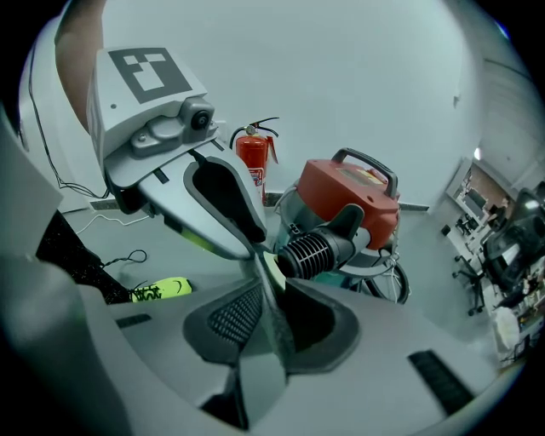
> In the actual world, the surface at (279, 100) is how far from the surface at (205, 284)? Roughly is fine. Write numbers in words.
seven hundred seventy-seven millimetres
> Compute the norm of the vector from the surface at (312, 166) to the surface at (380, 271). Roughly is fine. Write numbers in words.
two hundred thirty-five millimetres
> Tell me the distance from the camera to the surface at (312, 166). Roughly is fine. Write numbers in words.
two hundred one millimetres
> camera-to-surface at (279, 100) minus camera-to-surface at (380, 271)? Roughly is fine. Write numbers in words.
two hundred twenty millimetres
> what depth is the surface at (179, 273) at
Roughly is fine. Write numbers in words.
four hundred seventeen millimetres
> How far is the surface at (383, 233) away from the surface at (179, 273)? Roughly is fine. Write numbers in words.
six hundred thirty-two millimetres
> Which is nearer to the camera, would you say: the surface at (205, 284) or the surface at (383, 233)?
the surface at (383, 233)
